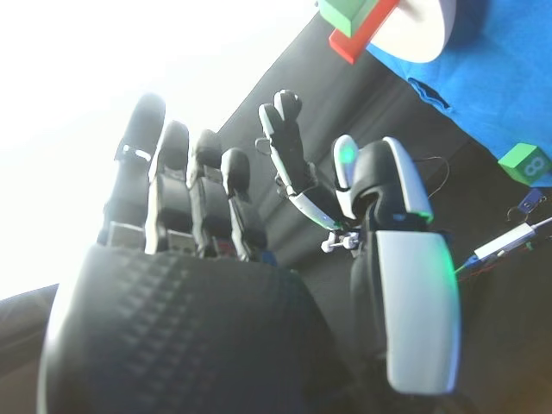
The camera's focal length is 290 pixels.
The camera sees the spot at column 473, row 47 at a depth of 23.0 centimeters.
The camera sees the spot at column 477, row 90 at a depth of 28.5 centimeters.
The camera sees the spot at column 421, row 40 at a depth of 22.1 centimeters.
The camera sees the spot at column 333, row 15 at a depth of 18.2 centimeters.
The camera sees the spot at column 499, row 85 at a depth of 24.9 centimeters.
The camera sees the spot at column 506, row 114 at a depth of 28.1 centimeters.
